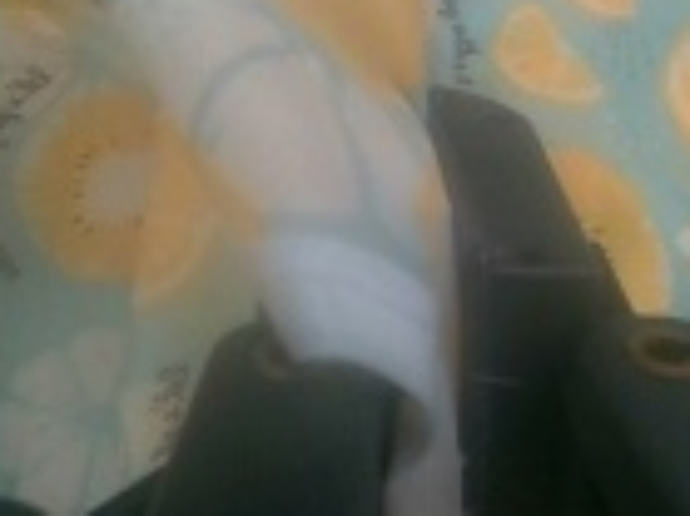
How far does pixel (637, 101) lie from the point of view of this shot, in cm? about 24.6 centimeters
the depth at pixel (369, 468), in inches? about 2.6 inches
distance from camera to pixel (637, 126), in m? about 0.243 meters
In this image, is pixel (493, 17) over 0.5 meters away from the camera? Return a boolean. false
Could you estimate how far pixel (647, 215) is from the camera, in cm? about 23.3 centimeters
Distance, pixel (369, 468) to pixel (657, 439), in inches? about 0.7 inches
